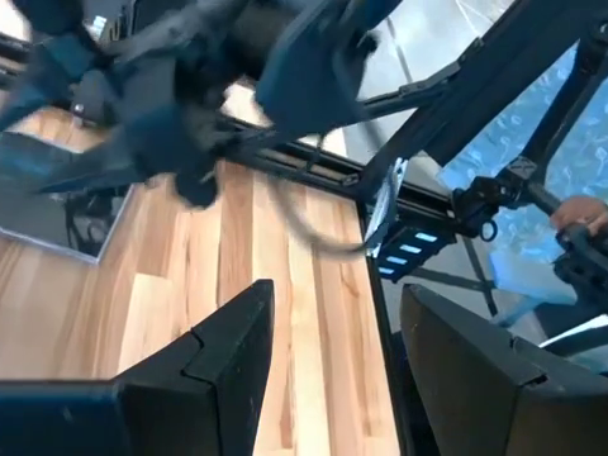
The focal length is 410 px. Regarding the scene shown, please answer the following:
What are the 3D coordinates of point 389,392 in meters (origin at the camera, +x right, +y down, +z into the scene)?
(0.107, 0.206, 0.509)

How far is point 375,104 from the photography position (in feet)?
1.775

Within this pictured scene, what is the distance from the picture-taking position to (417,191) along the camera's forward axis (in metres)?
0.757

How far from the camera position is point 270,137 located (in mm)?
565

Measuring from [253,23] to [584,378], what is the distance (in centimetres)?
23.1

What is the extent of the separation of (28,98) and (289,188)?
16.16 inches

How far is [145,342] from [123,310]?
0.039 meters

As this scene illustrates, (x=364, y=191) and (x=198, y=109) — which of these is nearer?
(x=198, y=109)

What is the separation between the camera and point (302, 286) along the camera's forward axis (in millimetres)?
535

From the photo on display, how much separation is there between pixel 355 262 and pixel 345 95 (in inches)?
15.38

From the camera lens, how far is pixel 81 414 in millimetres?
35

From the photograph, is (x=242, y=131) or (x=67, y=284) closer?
(x=67, y=284)

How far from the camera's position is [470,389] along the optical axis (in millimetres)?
70

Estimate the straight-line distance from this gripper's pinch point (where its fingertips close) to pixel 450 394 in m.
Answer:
0.037

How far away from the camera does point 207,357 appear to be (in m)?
0.066

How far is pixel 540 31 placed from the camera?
1.507 ft

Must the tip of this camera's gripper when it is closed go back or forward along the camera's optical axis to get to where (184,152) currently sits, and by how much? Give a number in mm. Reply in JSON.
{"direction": "forward", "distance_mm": 143}

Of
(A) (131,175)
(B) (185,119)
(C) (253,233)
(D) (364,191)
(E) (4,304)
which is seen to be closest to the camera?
(B) (185,119)

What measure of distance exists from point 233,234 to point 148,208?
10.7 cm

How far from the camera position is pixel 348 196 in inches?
26.98

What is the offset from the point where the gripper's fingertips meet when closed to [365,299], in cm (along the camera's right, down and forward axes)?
(7.5, 8.1, 46.6)

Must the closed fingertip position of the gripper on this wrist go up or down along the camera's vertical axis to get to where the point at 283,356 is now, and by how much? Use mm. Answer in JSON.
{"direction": "down", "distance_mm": 126}

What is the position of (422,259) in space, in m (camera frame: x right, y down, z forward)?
(0.239, 0.063, 0.825)

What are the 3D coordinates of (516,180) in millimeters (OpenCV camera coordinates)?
(359, -80, 686)

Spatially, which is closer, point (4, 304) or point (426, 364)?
point (426, 364)

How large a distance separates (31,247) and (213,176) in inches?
8.74

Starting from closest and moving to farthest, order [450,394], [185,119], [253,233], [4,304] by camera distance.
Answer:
[450,394]
[185,119]
[4,304]
[253,233]
